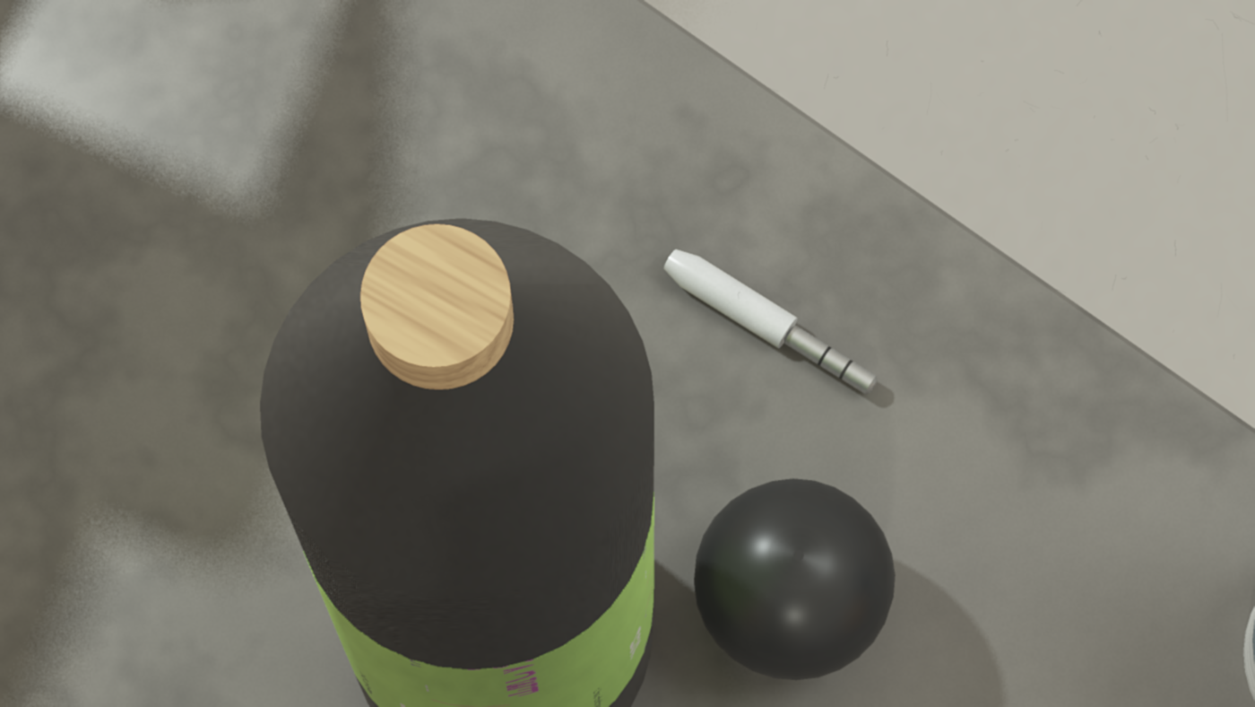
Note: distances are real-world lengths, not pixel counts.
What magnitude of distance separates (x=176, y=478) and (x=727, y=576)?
0.17 metres

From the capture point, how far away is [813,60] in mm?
1774

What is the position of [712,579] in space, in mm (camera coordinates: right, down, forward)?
(23, 63, 920)

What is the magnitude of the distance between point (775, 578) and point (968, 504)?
0.289 ft

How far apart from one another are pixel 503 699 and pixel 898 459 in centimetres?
18.6

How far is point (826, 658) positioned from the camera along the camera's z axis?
0.92 m

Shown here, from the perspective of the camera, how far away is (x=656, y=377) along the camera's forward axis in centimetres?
98.4

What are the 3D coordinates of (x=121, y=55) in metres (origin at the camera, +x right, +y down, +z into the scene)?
(-0.155, -0.091, 1.015)

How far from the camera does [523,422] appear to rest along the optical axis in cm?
69.6

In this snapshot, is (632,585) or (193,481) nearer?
(632,585)

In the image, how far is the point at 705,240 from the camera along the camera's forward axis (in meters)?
1.00

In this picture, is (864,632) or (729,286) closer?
(864,632)

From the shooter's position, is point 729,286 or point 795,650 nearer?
point 795,650

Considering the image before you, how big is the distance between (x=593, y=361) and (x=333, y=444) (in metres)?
0.06

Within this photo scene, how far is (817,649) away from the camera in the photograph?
91.5cm

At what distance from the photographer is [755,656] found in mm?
920

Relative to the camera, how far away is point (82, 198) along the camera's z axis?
1.00 m
